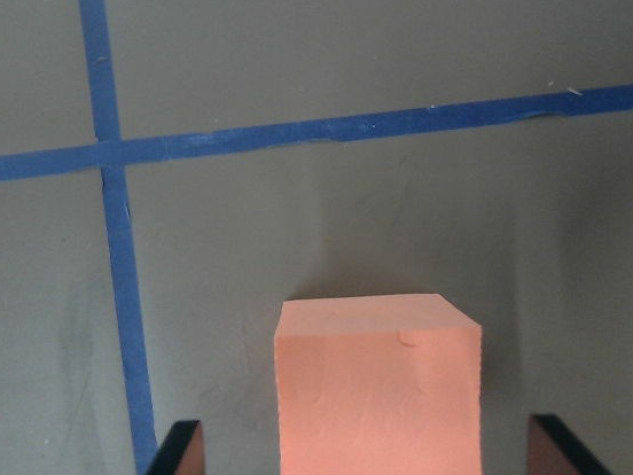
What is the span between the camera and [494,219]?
0.692 feet

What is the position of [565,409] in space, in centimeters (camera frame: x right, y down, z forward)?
(10.1, 7.0, 21.5)

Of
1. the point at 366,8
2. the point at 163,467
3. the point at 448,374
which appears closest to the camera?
the point at 163,467

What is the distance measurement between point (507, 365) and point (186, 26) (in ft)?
0.607

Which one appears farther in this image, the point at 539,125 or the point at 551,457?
the point at 539,125

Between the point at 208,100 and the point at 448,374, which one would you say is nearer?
the point at 448,374

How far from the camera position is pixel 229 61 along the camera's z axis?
8.21 inches

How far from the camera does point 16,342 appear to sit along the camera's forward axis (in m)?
0.216

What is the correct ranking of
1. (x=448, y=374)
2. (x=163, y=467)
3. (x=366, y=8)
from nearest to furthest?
1. (x=163, y=467)
2. (x=448, y=374)
3. (x=366, y=8)

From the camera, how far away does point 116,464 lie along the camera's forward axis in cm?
21.8

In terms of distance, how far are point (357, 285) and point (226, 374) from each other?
64 millimetres

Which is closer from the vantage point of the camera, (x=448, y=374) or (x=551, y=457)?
(x=551, y=457)

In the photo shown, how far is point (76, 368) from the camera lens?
0.216 m

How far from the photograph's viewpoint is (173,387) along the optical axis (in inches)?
8.51

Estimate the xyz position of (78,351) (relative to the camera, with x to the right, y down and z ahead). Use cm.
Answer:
(-9.6, 4.6, 21.6)

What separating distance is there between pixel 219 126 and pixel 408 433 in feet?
0.432

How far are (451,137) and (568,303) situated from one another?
0.082 meters

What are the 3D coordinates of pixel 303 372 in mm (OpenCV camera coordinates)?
(-4, 39, 156)

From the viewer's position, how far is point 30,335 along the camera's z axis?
21.5cm

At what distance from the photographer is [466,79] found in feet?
0.683

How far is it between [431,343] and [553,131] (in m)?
0.109

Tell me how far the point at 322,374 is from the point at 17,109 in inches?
6.28

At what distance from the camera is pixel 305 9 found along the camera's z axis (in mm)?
207
